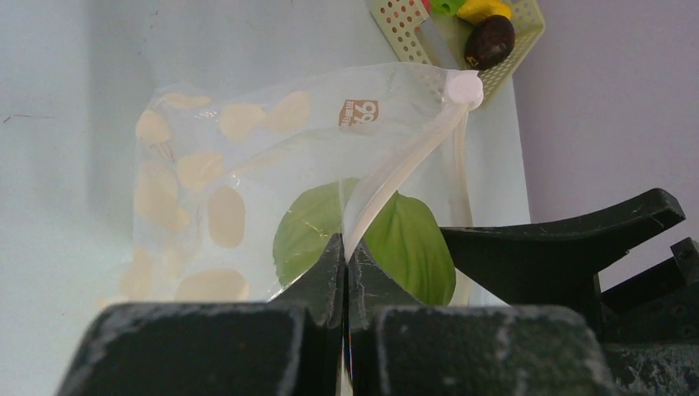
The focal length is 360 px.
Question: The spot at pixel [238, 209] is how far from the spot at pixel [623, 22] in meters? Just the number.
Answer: 0.707

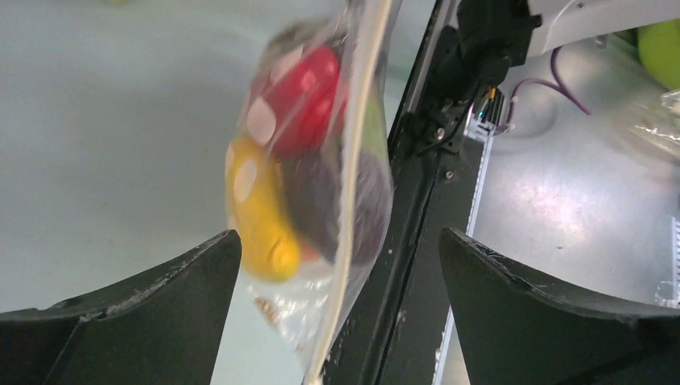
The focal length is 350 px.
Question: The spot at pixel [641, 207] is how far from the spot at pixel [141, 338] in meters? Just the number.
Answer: 0.677

